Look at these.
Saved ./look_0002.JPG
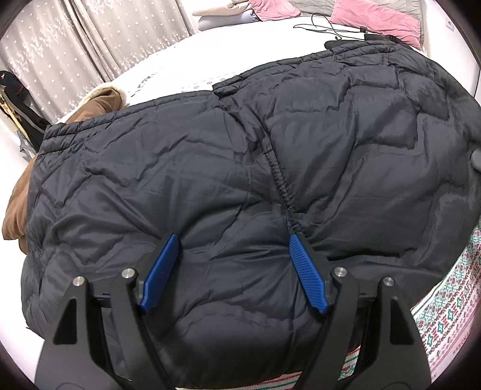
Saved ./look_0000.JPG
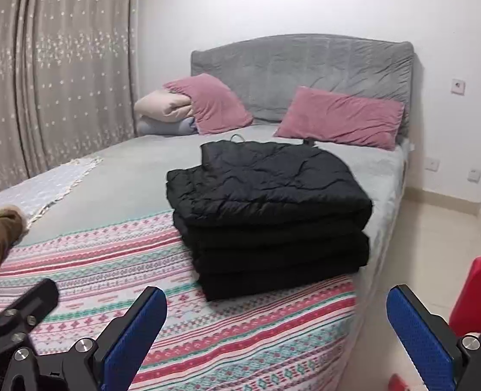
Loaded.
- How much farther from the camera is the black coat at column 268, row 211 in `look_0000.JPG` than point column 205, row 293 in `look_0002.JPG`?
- 0.239 m
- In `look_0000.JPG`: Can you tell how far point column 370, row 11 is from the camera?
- 1.261 m
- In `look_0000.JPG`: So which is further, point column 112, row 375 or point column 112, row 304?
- Point column 112, row 304
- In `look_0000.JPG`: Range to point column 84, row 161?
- 1.363 m
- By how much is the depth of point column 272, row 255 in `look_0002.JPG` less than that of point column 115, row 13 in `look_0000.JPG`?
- 1.981 m
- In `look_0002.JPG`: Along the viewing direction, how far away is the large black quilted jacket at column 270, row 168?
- 0.135 m
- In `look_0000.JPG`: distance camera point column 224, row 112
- 1.730 m
